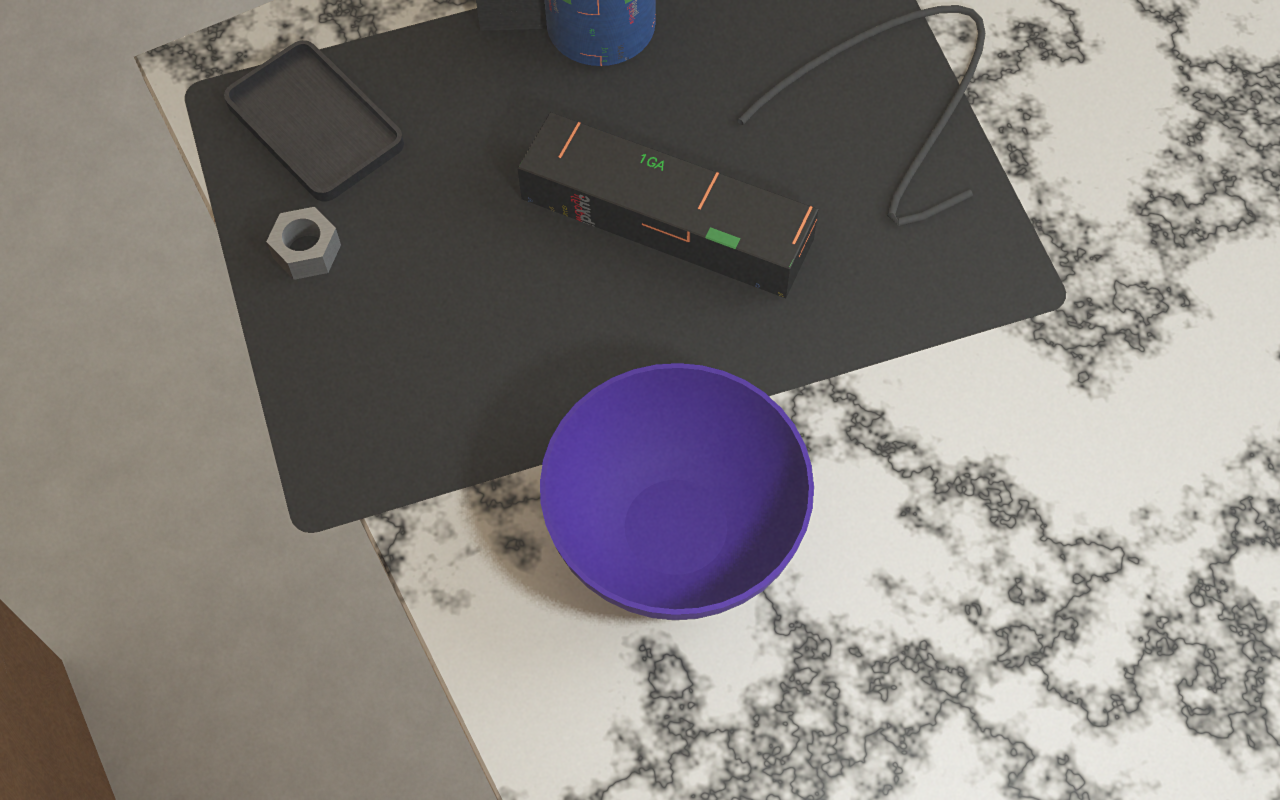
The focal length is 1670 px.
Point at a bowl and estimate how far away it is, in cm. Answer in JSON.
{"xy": [676, 491], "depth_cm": 99.9}
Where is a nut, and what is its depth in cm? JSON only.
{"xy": [297, 229], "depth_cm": 107.9}
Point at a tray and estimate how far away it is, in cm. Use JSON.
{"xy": [314, 120], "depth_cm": 112.6}
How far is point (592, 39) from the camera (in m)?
1.116
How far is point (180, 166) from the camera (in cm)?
217.0
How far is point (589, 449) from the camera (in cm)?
98.2
